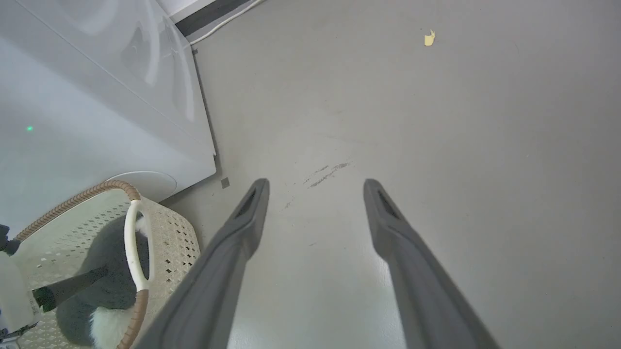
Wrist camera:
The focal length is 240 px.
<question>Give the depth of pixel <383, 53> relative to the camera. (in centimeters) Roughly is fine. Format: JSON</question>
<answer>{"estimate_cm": 50}</answer>
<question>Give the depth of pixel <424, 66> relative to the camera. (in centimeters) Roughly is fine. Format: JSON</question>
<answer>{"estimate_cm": 46}</answer>
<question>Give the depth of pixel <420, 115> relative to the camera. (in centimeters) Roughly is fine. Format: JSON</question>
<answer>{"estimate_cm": 42}</answer>
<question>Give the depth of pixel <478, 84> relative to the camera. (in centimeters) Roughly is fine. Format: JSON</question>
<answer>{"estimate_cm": 42}</answer>
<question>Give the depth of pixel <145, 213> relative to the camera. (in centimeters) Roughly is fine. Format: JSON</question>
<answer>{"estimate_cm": 31}</answer>
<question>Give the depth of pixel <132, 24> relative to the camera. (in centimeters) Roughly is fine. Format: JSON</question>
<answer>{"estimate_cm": 41}</answer>
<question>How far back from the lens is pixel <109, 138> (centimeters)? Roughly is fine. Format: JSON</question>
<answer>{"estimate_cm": 29}</answer>
